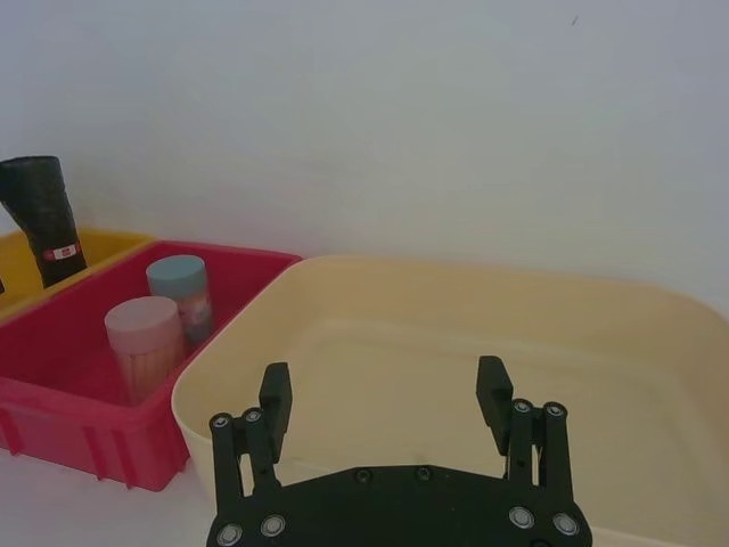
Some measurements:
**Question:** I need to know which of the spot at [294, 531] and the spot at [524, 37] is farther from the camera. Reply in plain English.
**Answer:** It's the spot at [524, 37].

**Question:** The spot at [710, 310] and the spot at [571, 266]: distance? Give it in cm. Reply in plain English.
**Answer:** Straight line: 10.4 centimeters.

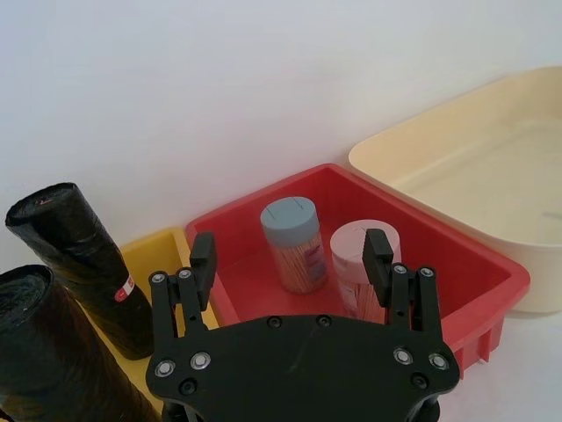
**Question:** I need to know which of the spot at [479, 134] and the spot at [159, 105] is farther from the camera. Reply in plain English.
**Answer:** It's the spot at [479, 134].

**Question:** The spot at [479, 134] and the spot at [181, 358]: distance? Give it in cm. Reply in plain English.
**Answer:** Straight line: 52.3 centimeters.

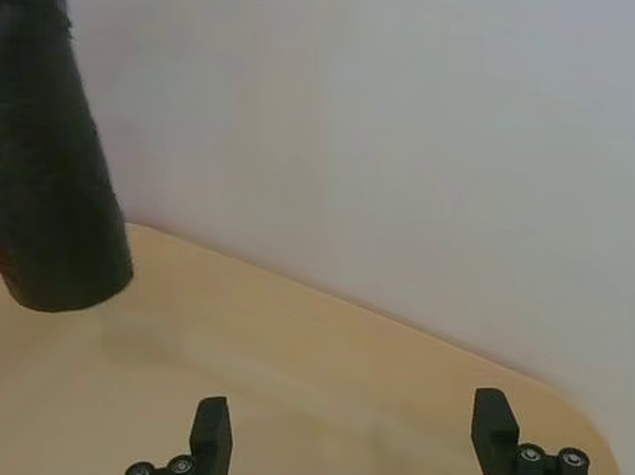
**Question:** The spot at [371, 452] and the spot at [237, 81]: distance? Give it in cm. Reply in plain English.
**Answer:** Straight line: 22.8 centimeters.

